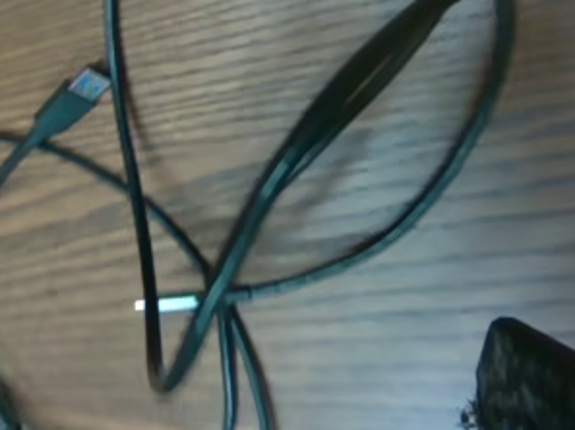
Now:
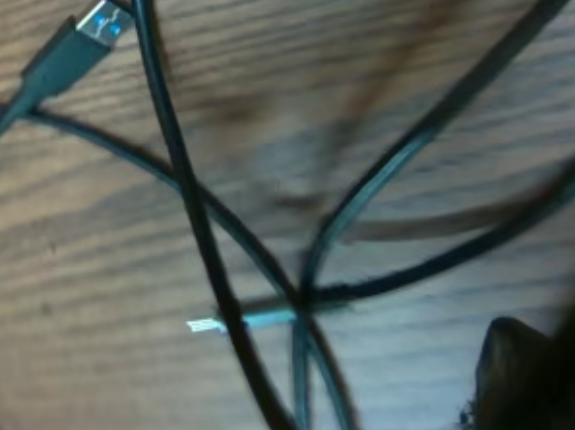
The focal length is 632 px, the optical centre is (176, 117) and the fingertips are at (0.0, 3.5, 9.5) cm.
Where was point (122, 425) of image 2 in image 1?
[103, 385]
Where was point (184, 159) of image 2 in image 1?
[145, 185]
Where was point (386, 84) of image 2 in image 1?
[282, 138]
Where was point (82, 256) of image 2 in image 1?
[76, 253]
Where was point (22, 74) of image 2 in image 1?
[35, 116]
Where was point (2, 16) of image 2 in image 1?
[25, 73]
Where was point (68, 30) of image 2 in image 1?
[65, 87]
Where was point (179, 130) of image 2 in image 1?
[135, 163]
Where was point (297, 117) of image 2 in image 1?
[222, 159]
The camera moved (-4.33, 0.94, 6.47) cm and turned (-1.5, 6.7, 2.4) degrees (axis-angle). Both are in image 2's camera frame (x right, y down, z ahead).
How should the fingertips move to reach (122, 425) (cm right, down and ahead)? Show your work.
Same point in image 1: (103, 385)
Lens distortion: small
Corrected for the turn = (103, 385) rotated by (1.5, -6.7, -2.4) degrees = (39, 375)
Shift in x = 39 − 122 = -83 px
Pixels from centre = 39 − 176 = -137 px
Depth = (focal length × move right − pixels from centre × move ahead) / shift = (632 × (-4.33) − (-137) × 6.47) / (-83) = (-2736.56 − (-886.39)) / (-83) = -1850.17 / (-83) = 22.3 cm
Right of the camera = (x − centre x) × depth / focal length = (122 − 176) × 22.3 / 632 = -1.9 cm
Down from the camera = (y − centre y) × depth / focal length = (425 − 117) × 22.3 / 632 = 10.9 cm
Offset = (right, down, depth) − fingertips = (-1.9, 10.9, 22.3) − (0.0, 3.5, 9.5) = (-1.9, 7.4, 12.8) cm
Would the fingertips close on that exact spot? no
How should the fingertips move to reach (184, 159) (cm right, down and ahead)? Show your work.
Same point in image 1: (145, 185)
Lens distortion: small
Corrected for the turn = (145, 185) rotated by (1.5, -6.7, -2.4) degrees = (73, 172)
Shift in x = 73 − 184 = -111 px
Pixels from centre = 73 − 176 = -103 px
Depth = (focal length × move right − pixels from centre × move ahead) / shift = (632 × (-4.33) − (-103) × 6.47) / (-111) = (-2736.56 − (-666.41)) / (-111) = -2070.15 / (-111) = 18.7 cm
Right of the camera = (x − centre x) × depth / focal length = (184 − 176) × 18.7 / 632 = 0.2 cm
Down from the camera = (y − centre y) × depth / focal length = (159 − 117) × 18.7 / 632 = 1.2 cm
Offset = (right, down, depth) − fingertips = (0.2, 1.2, 18.7) − (0.0, 3.5, 9.5) = (0.2, -2.3, 9.2) cm
Would the fingertips close on that exact spot? no
